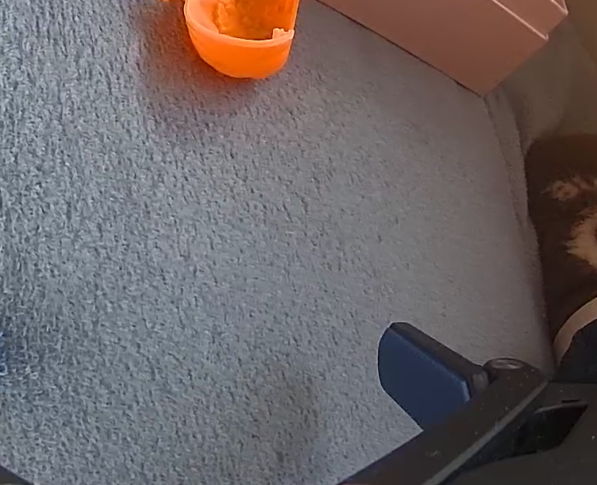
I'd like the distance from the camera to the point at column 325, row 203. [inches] 8 in.
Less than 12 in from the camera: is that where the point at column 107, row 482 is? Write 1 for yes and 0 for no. 1
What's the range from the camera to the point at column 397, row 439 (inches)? 7 in.
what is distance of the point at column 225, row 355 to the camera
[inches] 6 in.
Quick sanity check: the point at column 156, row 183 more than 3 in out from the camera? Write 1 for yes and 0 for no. 1
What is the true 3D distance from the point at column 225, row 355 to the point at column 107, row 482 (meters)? 0.05 m.
